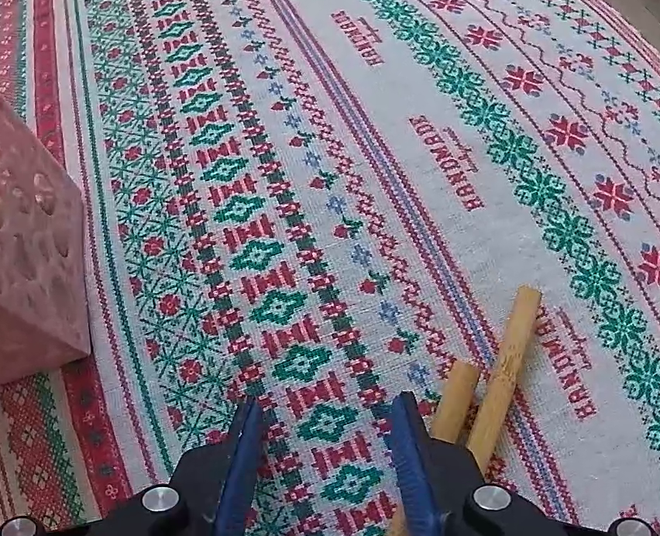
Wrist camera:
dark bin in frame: Nope
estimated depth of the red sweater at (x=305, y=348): Not in view
